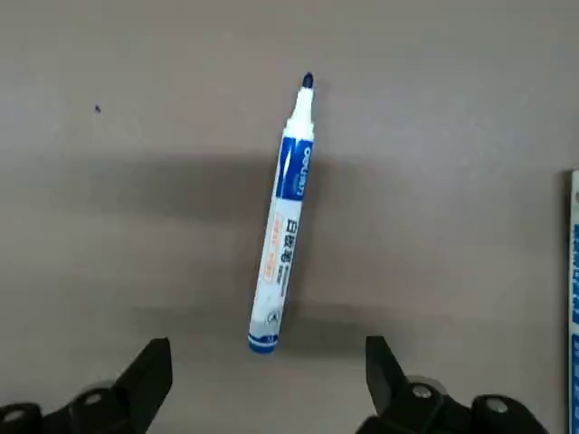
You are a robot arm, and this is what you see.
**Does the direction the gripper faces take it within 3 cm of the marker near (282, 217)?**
no

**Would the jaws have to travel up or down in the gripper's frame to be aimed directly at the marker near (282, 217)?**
up

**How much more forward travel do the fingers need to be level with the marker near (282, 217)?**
1.6 cm

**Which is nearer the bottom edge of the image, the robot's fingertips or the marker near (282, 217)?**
the robot's fingertips

